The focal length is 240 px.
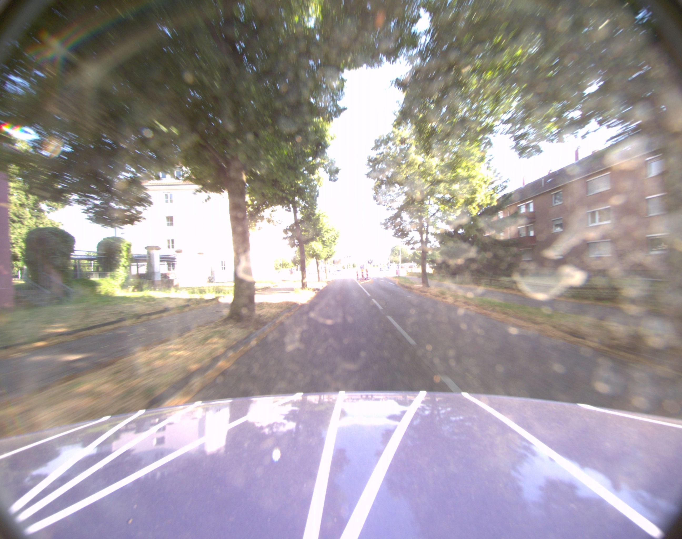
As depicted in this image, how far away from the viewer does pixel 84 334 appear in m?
5.89

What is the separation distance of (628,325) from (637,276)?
62.6 feet

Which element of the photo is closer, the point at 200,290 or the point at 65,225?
the point at 200,290

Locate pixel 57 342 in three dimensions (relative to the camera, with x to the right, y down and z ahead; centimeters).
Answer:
(-631, 156, 531)

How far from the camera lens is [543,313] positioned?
25.5 ft

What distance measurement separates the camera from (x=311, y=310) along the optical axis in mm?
10213

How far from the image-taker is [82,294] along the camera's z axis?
1390 cm

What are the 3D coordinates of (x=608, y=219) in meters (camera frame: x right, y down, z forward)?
(25.47, -5.02, 22.87)

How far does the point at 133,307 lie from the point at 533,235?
40316 mm

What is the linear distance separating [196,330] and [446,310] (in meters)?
8.69

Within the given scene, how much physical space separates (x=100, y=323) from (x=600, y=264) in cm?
3270

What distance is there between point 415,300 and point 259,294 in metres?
10.4

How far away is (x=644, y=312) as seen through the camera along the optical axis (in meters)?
7.13

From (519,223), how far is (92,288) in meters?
36.7

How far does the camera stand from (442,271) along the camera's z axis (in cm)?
2875

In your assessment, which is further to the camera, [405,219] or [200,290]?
[200,290]

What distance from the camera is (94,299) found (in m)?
13.4

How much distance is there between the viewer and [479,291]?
1462 cm

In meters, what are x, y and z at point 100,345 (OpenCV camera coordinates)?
(-5.48, 1.66, 5.43)

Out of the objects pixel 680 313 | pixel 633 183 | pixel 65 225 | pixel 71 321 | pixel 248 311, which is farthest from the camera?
pixel 65 225

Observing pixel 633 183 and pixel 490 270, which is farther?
pixel 490 270

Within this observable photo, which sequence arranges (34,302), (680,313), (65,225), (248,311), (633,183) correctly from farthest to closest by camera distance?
(65,225) → (633,183) → (34,302) → (248,311) → (680,313)

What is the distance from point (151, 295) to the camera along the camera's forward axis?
15.4m
